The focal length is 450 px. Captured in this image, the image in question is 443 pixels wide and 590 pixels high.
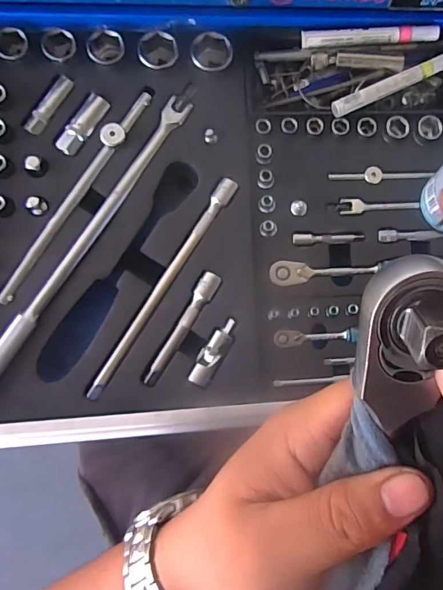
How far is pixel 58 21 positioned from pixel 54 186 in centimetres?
15.8

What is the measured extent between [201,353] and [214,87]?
26.8 cm

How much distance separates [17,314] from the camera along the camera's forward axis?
17.74 inches

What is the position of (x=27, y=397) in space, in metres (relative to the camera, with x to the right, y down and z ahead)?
(-0.173, 0.097, 0.443)

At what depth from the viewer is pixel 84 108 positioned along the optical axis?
1.574ft

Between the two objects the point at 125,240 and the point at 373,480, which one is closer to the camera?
the point at 373,480

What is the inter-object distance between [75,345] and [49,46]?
29.0 cm

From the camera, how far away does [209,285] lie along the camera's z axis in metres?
0.447

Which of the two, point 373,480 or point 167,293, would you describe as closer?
point 373,480

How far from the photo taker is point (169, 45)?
1.568ft

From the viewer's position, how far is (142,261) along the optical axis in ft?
1.499

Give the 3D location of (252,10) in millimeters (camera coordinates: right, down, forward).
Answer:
(35, -275, 463)

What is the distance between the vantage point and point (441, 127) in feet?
1.471

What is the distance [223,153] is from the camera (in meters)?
0.470

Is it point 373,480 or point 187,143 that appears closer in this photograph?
point 373,480

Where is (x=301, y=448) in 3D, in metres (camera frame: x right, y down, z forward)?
(0.031, 0.058, 0.163)

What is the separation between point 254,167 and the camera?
1.526 feet

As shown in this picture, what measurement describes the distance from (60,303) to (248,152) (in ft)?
0.770

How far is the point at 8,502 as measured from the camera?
49.82 inches

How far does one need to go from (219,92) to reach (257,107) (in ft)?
0.132

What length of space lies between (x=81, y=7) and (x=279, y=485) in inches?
19.47
